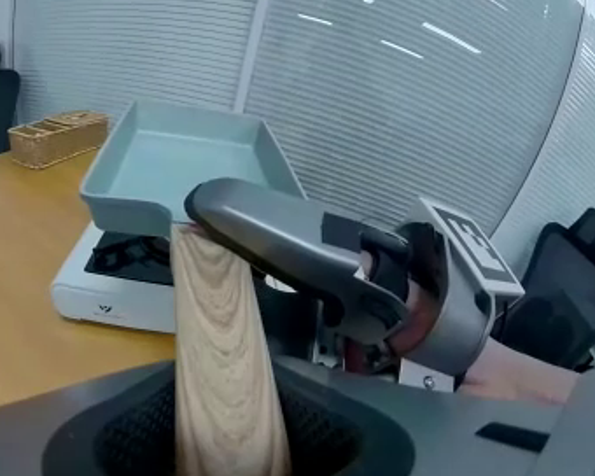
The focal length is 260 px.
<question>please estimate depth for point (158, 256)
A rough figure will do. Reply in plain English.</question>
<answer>The estimated depth of point (158, 256) from the camera is 0.28 metres.</answer>
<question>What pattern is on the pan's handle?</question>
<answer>Wavy wood grain</answer>
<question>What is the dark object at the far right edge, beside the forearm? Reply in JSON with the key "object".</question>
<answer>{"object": "office chair"}</answer>
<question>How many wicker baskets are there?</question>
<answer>There is one wicker basket.</answer>
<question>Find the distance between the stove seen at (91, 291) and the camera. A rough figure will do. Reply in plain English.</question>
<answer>The z-distance from the camera to the stove seen at (91, 291) is 0.21 metres.</answer>
